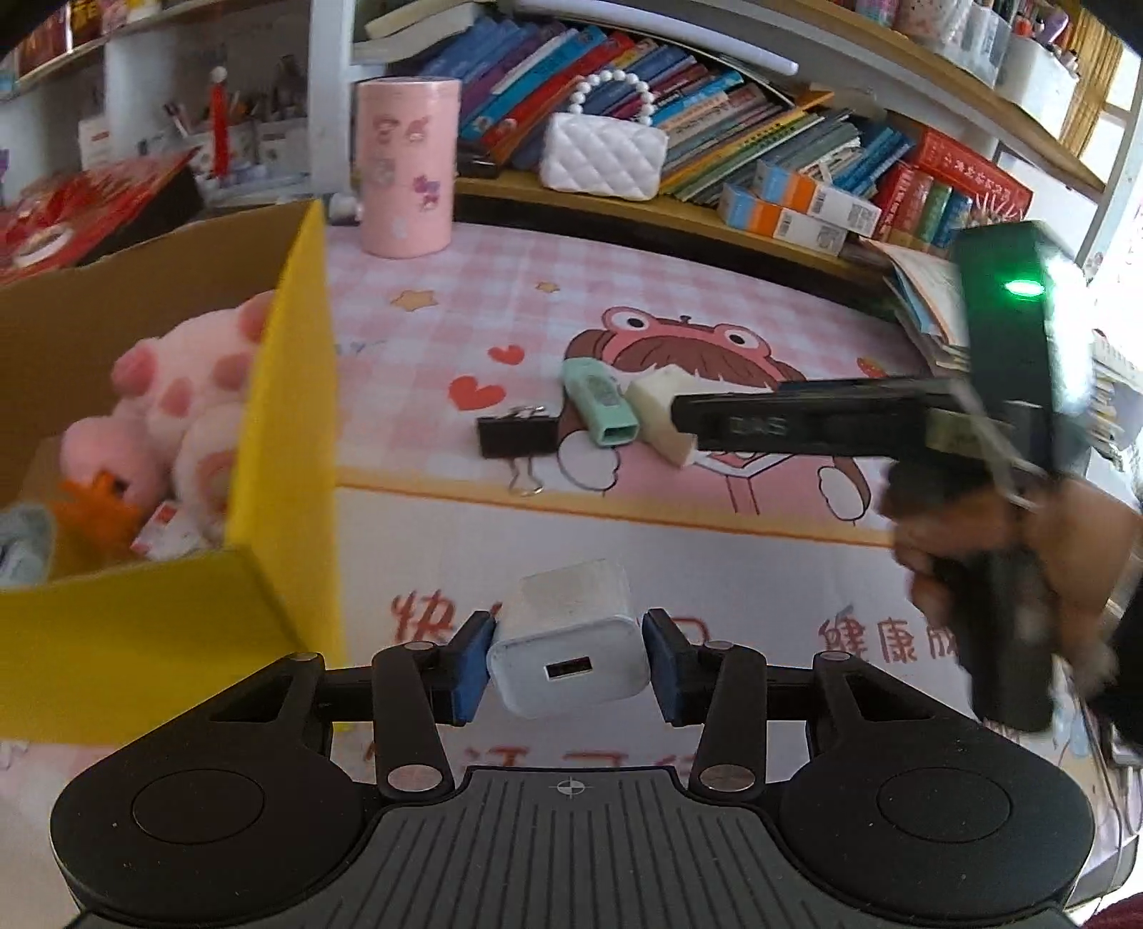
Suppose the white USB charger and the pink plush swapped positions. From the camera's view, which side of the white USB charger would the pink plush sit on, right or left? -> right
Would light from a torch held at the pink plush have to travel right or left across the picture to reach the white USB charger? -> right
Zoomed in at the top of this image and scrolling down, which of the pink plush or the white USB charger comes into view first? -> the pink plush
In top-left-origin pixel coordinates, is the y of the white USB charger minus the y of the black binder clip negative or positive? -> positive
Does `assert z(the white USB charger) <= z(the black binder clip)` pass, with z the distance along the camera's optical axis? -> yes
